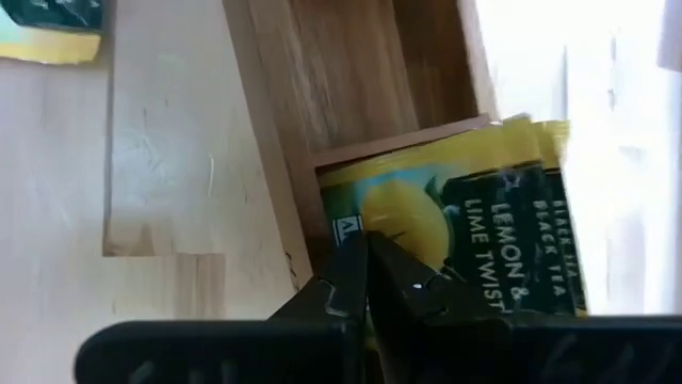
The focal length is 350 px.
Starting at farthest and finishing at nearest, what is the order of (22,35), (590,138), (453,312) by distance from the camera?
(590,138)
(22,35)
(453,312)

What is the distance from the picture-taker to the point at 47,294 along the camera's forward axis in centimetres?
12.0

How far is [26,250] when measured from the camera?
4.66 inches

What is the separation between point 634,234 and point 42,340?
31.7cm

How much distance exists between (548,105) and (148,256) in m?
0.218

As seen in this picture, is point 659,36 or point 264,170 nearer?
point 264,170

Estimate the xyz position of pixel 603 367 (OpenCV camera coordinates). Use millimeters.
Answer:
(28, 19, 37)

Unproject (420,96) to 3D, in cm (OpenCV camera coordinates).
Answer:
(3.6, -4.1, 15.2)

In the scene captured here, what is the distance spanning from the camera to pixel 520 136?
94mm

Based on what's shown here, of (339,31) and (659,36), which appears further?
(659,36)

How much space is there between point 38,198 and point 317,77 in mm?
110

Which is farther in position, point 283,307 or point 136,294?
point 136,294

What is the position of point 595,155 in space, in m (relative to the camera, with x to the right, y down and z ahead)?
(0.158, -0.022, 0.212)

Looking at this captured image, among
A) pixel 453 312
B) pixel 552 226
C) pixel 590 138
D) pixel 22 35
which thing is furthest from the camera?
pixel 590 138

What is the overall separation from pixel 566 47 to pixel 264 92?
18.1cm

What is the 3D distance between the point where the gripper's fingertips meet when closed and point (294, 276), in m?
0.054

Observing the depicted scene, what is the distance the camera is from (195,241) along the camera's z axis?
13.8cm

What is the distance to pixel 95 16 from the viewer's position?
122 millimetres

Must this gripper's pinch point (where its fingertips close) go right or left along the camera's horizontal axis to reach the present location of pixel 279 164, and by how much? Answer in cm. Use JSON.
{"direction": "left", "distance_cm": 3.5}

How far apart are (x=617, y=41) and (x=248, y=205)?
0.247 m

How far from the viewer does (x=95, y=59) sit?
4.90 inches

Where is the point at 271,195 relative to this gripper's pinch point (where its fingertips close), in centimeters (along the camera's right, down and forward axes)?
(-3.9, -1.6, 3.8)

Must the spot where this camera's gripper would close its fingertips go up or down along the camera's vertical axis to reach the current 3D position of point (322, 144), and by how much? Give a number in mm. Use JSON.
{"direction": "up", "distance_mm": 37}

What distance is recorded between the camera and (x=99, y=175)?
12.6cm

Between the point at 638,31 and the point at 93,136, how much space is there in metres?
0.311

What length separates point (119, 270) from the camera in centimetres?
12.9

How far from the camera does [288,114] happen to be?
13.6 centimetres
